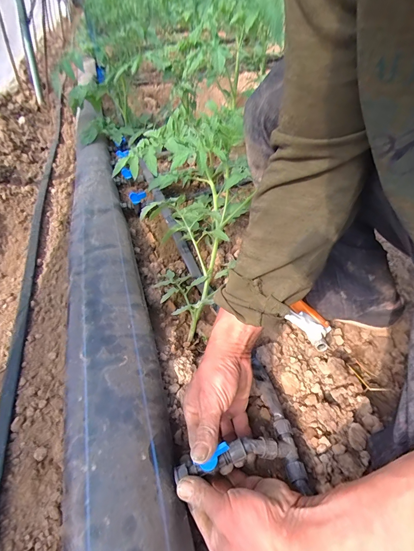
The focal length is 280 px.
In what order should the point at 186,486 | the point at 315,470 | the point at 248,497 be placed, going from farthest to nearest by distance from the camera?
the point at 315,470, the point at 186,486, the point at 248,497

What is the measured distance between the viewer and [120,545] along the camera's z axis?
10.36 inches

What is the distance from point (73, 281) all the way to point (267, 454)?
0.420 metres

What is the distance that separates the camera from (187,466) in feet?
1.093

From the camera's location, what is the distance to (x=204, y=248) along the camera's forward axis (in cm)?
67.7

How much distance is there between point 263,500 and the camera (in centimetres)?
27.1

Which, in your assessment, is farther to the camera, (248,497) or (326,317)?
(326,317)

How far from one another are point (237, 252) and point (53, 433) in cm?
49.2

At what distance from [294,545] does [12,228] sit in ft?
2.859

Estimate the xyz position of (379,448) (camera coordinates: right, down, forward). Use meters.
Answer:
(0.186, 0.187, 0.302)

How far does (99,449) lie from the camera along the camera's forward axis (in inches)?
12.55

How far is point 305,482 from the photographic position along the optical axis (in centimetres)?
31.9

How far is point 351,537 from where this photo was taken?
0.217m

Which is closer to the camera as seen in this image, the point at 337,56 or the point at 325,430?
the point at 337,56

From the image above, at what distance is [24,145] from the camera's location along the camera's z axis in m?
1.208

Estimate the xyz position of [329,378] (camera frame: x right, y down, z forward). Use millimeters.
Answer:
(198, 167, 454)

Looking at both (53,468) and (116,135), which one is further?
(116,135)

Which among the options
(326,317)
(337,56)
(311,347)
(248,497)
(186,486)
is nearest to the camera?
(337,56)

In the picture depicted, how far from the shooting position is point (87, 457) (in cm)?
31.4

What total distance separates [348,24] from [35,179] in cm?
107.8

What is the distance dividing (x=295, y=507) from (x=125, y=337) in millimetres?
295

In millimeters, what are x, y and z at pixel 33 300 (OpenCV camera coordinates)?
(-349, 51, 566)

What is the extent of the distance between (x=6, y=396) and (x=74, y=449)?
17.4 cm
